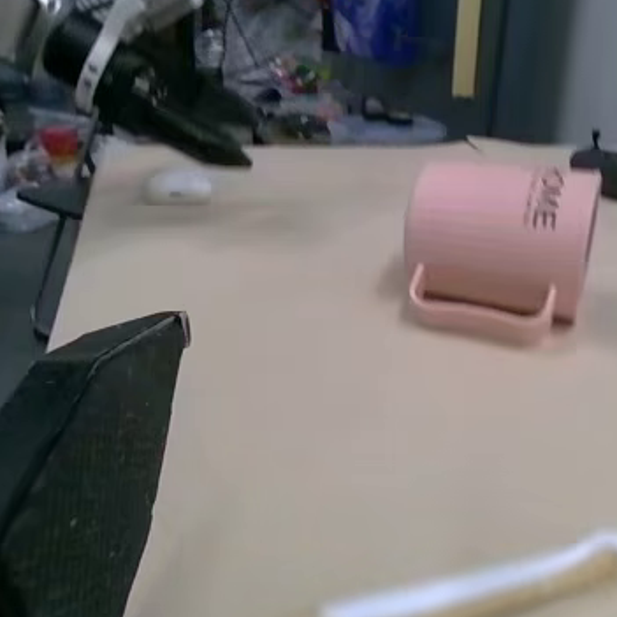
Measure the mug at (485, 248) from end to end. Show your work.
Real span ≈ 9.2 cm
Edges: (405, 237), (588, 262)
Span in pixels = sqrt((588 - 405)^2 + (262 - 237)^2) = 185 px
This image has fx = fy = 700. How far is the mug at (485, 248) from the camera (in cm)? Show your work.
Depth = focal length * real span / span in pixels = 700 * 9.2 / 185 = 34.8 cm
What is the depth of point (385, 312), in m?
0.369
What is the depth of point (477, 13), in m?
1.029
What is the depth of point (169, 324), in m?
0.098
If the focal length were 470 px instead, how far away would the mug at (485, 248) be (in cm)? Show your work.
Depth = focal length * real span / span in pixels = 470 * 9.2 / 185 = 23.4 cm
